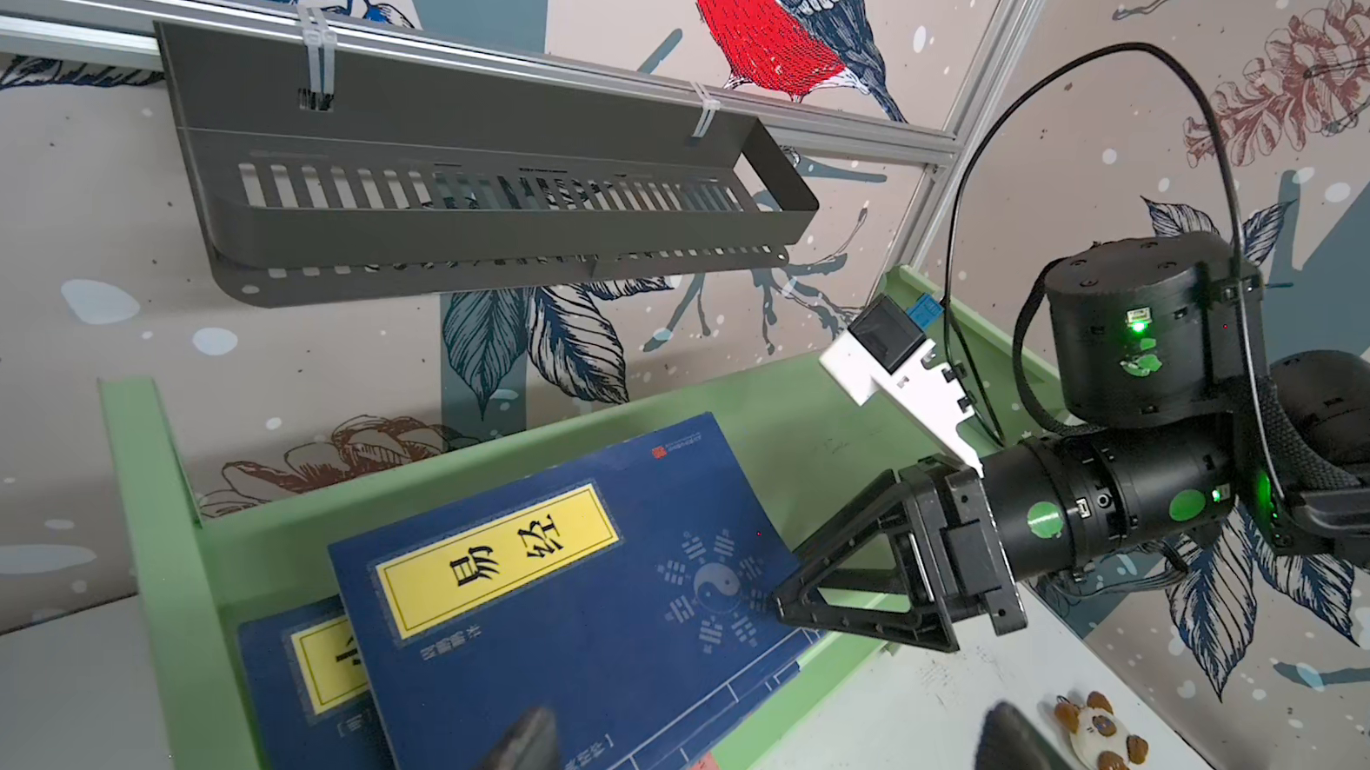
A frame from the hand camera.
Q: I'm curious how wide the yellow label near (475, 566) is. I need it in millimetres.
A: 30
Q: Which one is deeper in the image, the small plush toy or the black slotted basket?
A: small plush toy
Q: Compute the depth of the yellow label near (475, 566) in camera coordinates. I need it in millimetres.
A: 243
